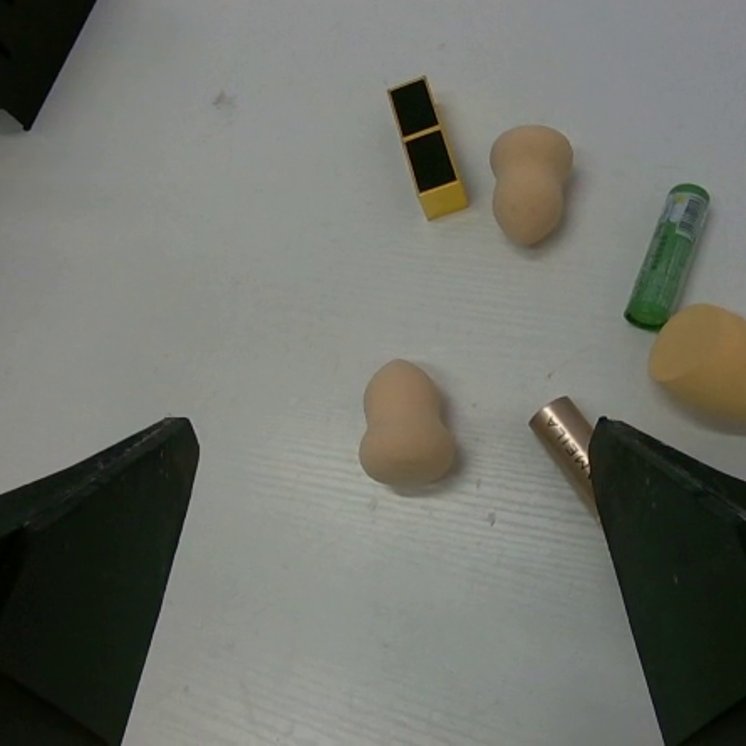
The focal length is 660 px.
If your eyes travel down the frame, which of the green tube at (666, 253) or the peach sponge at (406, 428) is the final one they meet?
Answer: the peach sponge
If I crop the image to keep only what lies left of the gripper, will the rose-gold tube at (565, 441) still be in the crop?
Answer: no
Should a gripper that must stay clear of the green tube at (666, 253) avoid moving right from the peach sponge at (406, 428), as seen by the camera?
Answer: yes
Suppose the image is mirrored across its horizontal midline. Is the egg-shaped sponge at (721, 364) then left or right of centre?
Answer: right
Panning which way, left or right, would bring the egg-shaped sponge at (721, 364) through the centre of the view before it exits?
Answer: right
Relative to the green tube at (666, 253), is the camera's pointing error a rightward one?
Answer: no
